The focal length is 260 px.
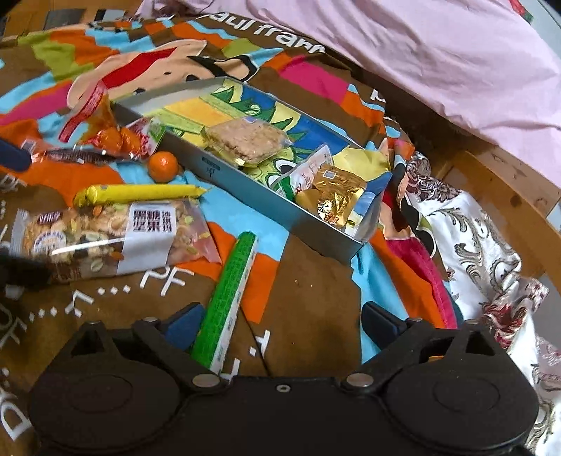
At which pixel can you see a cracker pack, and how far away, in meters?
[245,140], 0.283 meters

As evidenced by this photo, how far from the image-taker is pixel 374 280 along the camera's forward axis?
22.9 centimetres

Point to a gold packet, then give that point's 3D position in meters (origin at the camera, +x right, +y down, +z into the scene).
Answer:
(338, 196), at (0.060, -0.048, 0.279)

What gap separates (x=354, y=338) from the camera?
0.169m

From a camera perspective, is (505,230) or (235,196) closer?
(235,196)

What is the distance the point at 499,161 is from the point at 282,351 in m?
0.607

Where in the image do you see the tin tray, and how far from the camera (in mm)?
(267,207), 241 mm

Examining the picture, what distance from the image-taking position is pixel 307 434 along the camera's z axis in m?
0.040

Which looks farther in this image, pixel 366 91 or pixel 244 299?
pixel 366 91

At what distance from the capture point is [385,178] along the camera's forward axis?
0.353 m

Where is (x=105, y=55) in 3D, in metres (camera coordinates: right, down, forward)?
(-0.333, -0.347, 0.305)

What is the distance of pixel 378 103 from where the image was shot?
54.1 cm

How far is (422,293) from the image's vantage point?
0.613 ft

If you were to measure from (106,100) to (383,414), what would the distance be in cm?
29.4

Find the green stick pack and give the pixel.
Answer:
(228, 298)

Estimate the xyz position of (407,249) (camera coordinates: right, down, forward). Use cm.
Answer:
(13.4, 0.9, 26.2)

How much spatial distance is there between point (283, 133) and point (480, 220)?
31.2 centimetres

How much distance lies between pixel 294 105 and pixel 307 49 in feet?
0.670

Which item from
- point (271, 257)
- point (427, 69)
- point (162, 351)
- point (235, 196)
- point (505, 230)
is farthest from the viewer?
point (427, 69)

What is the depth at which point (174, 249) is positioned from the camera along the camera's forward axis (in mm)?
159

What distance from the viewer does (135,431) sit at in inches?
1.33
